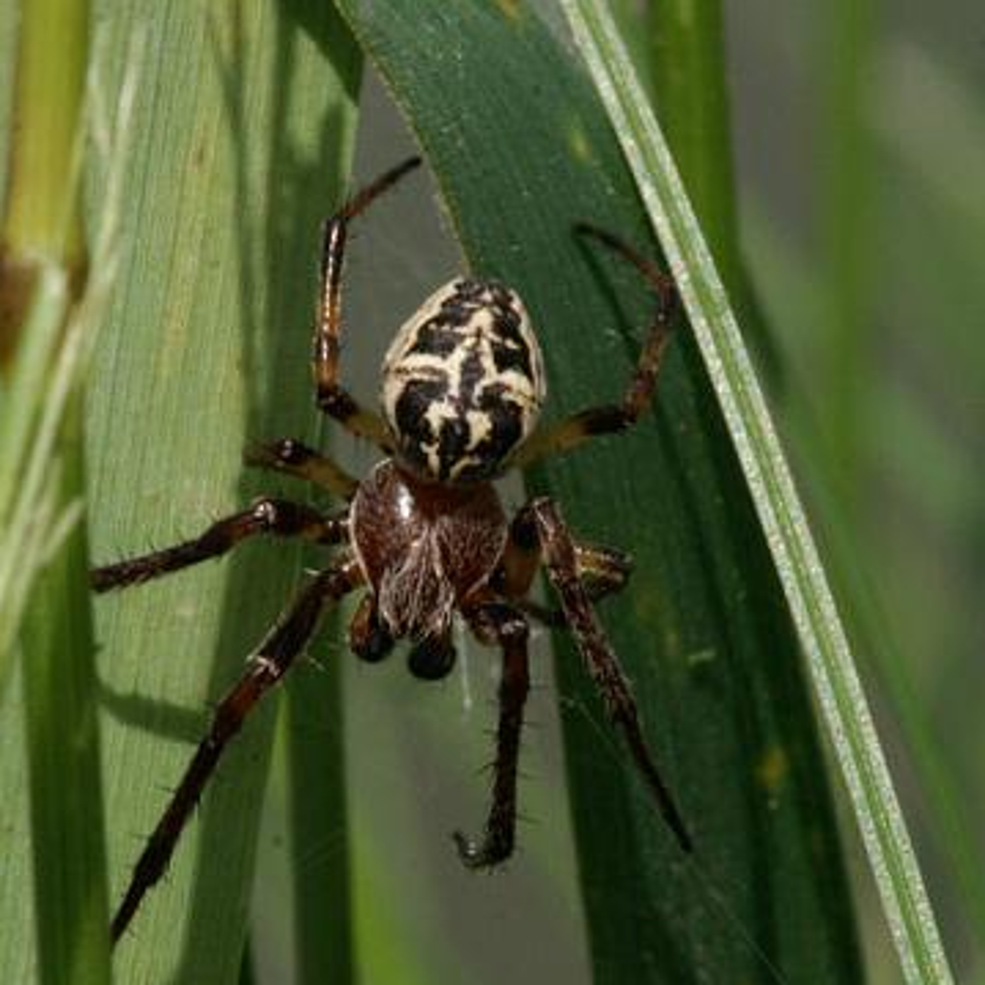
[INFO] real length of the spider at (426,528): 24 mm
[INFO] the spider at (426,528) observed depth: 103 mm
